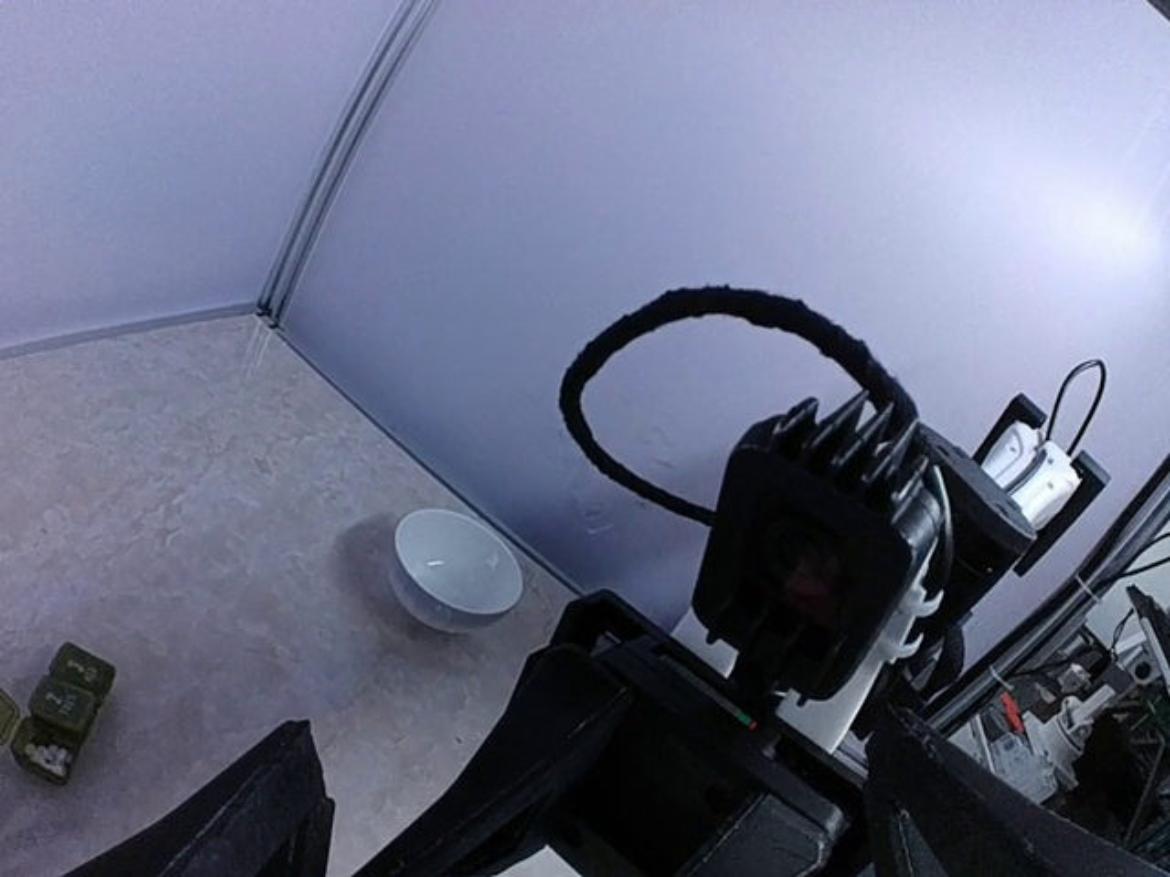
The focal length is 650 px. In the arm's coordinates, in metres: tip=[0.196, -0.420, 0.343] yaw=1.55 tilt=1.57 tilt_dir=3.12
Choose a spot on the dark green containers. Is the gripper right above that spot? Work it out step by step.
Dark green containers: pixel (59, 706)
Going straight down, the gripper lands at: (506, 835)
Error right in the image ≈ -0.172 m
Error up in the image ≈ 0.105 m
Image right, in the arm's axes = (cos(yaw), sin(yaw)) = (cos(1.55), sin(1.55)) = (0.021, 1.000)
Image up, in the arm's axes = (-sin(yaw), cos(yaw)) = (-1.000, 0.021)
Move = error right × image right + error up × image up = -0.172 × (0.021, 1.000) + 0.105 × (-1.000, 0.021) = (-0.109, -0.170) m
Target = tip + move = (0.196, -0.420) + (-0.109, -0.170) = (0.087, -0.590) m
Length of the move = √((-0.109)² + (-0.170)²) = 0.202 m
Lined up (within 0.02 m)? 0.202 ≥ 0.02, so no
